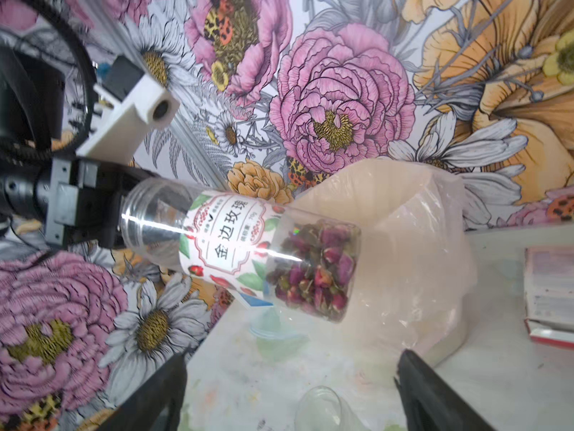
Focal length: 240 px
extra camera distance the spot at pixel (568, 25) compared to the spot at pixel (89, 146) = 13.8 cm
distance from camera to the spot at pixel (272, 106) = 62.8 cm
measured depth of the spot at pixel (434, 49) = 41.3 cm
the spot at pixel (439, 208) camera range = 24.1 cm
